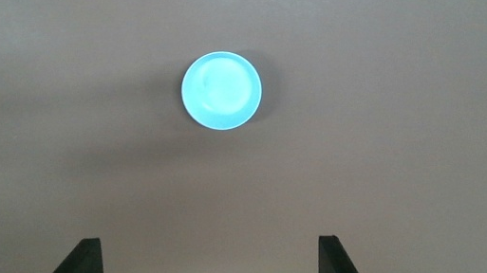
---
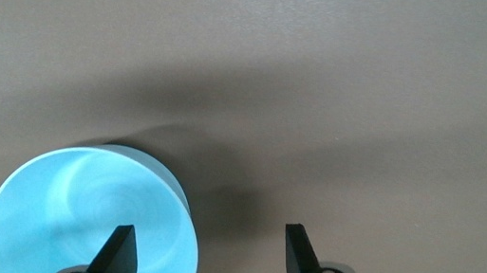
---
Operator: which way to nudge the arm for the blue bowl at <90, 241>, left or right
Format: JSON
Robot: {"result": "left"}
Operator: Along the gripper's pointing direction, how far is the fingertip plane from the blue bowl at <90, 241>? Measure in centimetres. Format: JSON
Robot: {"result_cm": 8.0}
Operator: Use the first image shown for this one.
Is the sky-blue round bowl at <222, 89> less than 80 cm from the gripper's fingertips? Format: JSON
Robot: {"result": true}
